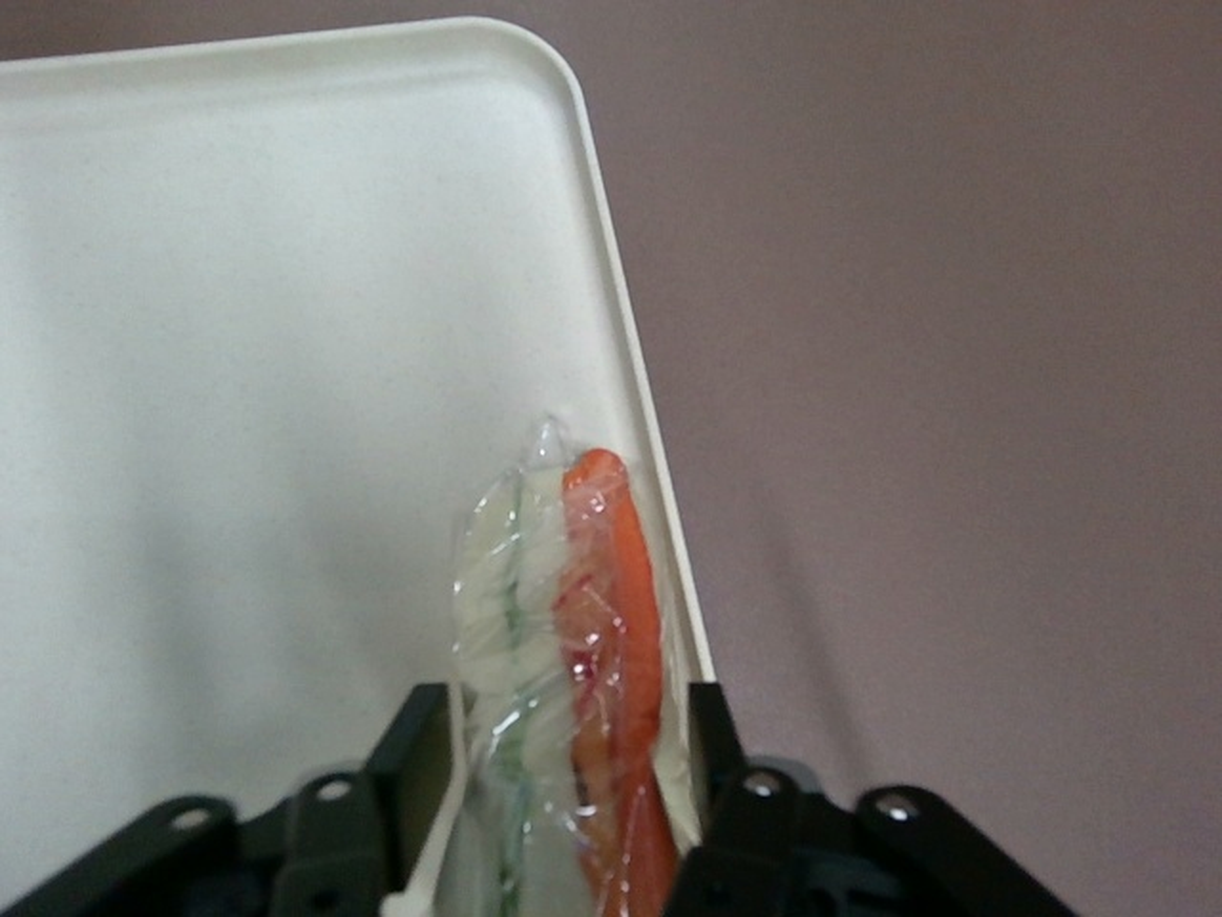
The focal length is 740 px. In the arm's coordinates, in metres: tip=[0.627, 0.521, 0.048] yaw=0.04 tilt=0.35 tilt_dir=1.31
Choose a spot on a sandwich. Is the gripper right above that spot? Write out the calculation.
Sandwich: pixel (575, 612)
Going straight down, the gripper lands at: (570, 702)
Gap right in the image ≈ 0.001 m
Gap up in the image ≈ 0.021 m
Image right, in the arm's axes = (cos(yaw), sin(yaw)) = (cos(0.04), sin(0.04)) = (0.999, 0.040)
Image up, in the arm's axes = (-sin(yaw), cos(yaw)) = (-0.040, 0.999)
Move = gap right · image right + gap up · image up = 0.001 · (0.999, 0.040) + 0.021 · (-0.040, 0.999) = (0.000, 0.021) m
Target = tip + move = (0.627, 0.521) + (0.000, 0.021) = (0.627, 0.542) m
Length of the move = √(0.000² + 0.021²) = 0.021 m
Lined up (within 0.02 m)? 0.021 ≥ 0.02, so no
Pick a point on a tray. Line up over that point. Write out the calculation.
Tray: pixel (289, 287)
Going straight down, the gripper lands at: (570, 702)
Gap right in the image ≈ -0.083 m
Gap up in the image ≈ 0.119 m
Image right, in the arm's axes = (cos(yaw), sin(yaw)) = (cos(0.04), sin(0.04)) = (0.999, 0.040)
Image up, in the arm's axes = (-sin(yaw), cos(yaw)) = (-0.040, 0.999)
Move = gap right · image right + gap up · image up = -0.083 · (0.999, 0.040) + 0.119 · (-0.040, 0.999) = (-0.088, 0.116) m
Target = tip + move = (0.627, 0.521) + (-0.088, 0.116) = (0.539, 0.637) m
Length of the move = √((-0.088)² + 0.116²) = 0.146 m
Lined up before the move (within 0.02 m)? 0.146 ≥ 0.02, so no
